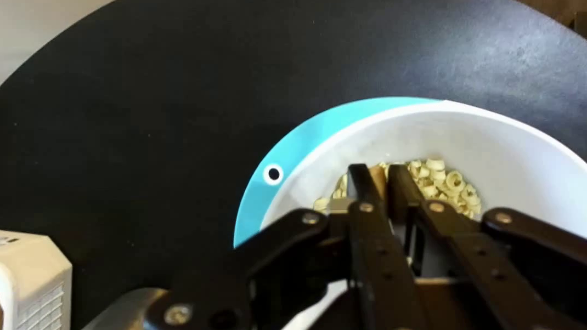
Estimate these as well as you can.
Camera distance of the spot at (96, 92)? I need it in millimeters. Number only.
477
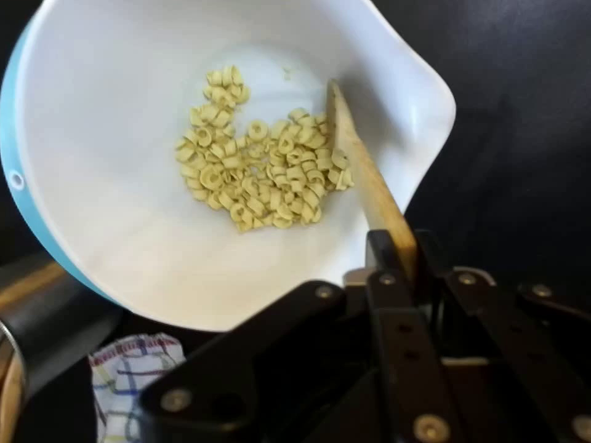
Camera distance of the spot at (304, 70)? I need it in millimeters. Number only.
429
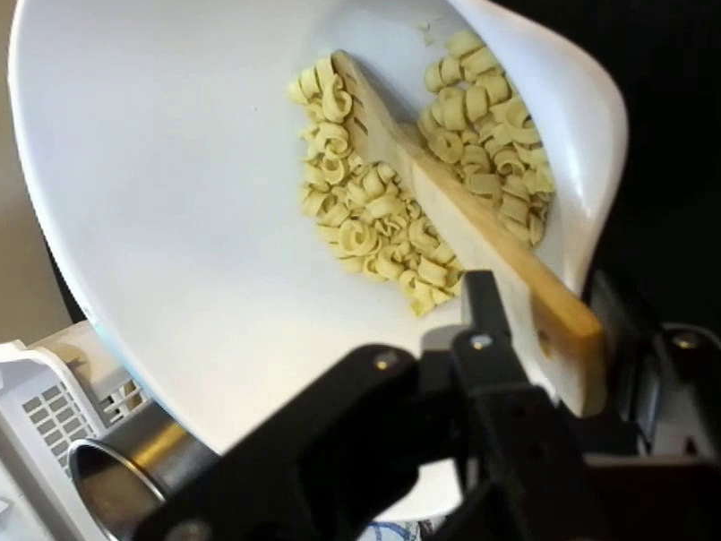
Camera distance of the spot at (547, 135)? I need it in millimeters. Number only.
194
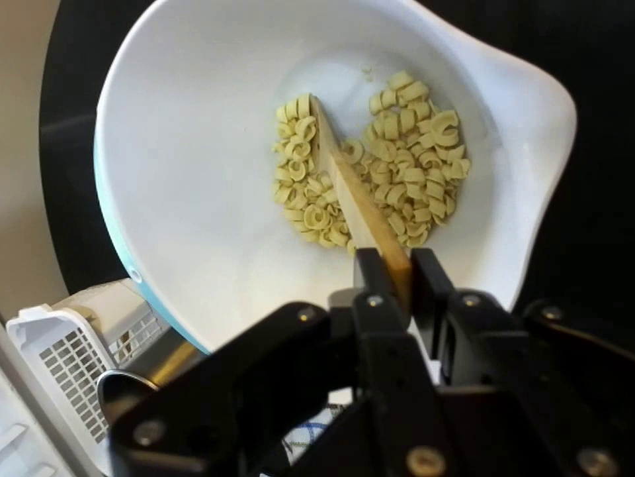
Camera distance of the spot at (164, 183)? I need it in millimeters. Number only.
362
